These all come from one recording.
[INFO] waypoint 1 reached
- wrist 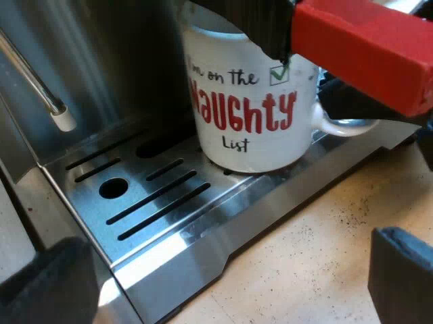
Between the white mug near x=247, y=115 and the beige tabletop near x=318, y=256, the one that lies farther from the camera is the beige tabletop.
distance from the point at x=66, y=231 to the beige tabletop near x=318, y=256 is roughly 17 centimeters
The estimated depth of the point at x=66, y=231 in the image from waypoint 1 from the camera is 25 centimeters.
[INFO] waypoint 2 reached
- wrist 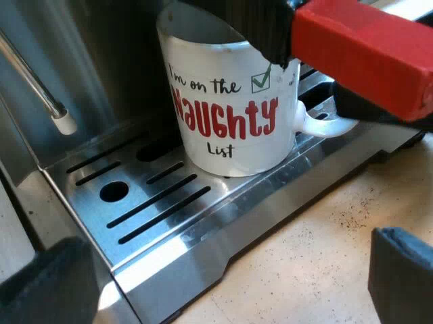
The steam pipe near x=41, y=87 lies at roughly 26 centimeters from the camera.
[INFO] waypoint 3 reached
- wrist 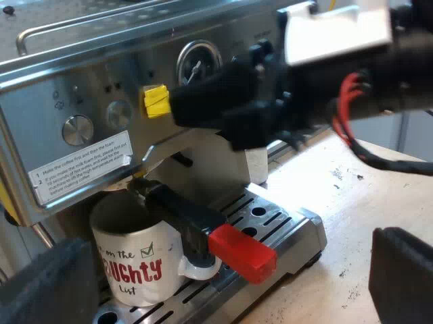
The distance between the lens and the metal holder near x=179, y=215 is 30 centimeters.
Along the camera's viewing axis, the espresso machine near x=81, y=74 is 25 centimeters out.
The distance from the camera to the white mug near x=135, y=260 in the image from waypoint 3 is 38 centimeters.
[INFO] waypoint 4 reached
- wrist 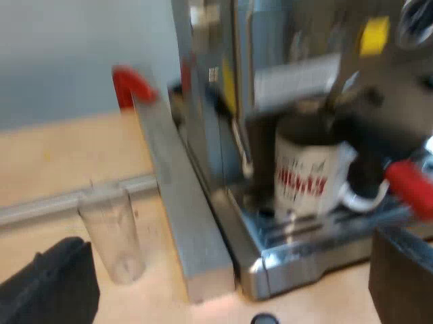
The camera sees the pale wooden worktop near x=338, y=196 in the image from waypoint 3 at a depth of 63 centimeters.
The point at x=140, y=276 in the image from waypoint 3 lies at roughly 39 centimeters from the camera.
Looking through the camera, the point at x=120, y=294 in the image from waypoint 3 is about 41 centimeters away.
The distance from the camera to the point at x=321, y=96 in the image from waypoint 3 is 23 centimeters.
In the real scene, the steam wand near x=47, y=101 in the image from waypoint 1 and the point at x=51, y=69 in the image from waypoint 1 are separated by 2 centimeters, point to point.
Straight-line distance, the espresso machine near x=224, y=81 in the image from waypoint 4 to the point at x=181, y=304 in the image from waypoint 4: 24 centimeters.
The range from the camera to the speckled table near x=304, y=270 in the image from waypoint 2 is 28 centimeters.
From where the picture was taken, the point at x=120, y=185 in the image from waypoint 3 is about 34 centimeters away.
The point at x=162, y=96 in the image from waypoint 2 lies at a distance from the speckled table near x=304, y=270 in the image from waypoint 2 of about 17 centimeters.
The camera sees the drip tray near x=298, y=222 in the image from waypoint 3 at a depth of 49 centimeters.
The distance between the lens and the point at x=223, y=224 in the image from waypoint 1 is 25 centimeters.
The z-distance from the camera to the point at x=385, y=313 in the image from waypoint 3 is 11 centimeters.
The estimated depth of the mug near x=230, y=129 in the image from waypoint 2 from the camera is 24 centimeters.
